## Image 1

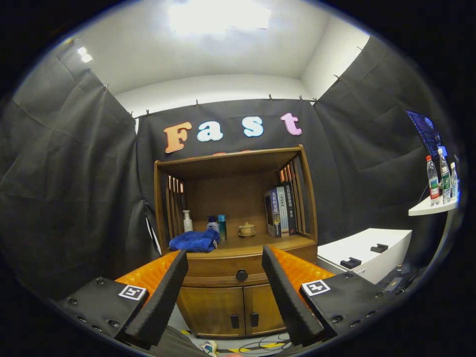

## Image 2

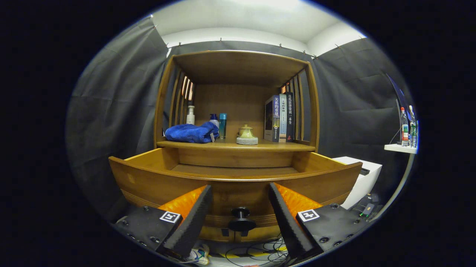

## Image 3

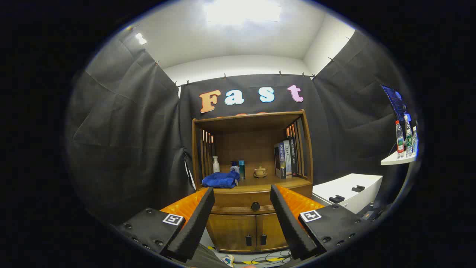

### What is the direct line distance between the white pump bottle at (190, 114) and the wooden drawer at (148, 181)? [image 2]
0.54 meters

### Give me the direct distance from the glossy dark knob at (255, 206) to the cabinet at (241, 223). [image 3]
0.17 meters

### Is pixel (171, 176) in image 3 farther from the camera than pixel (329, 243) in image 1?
yes

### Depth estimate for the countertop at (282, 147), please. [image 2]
0.39 meters

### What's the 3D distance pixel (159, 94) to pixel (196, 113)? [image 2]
0.38 meters

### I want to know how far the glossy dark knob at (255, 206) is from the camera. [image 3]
0.47 meters

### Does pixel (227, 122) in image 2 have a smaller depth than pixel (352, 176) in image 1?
yes

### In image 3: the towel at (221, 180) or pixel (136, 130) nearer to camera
the towel at (221, 180)

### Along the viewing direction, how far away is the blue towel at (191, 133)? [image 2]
0.39 meters

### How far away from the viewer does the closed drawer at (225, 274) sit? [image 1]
0.49 meters

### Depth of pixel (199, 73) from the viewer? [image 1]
2.10 meters

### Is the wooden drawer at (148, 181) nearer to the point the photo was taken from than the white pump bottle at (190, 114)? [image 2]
yes

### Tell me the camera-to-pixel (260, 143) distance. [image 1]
1.64 meters

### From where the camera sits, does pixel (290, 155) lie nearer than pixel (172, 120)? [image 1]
yes

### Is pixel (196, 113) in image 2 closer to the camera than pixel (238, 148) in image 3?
yes

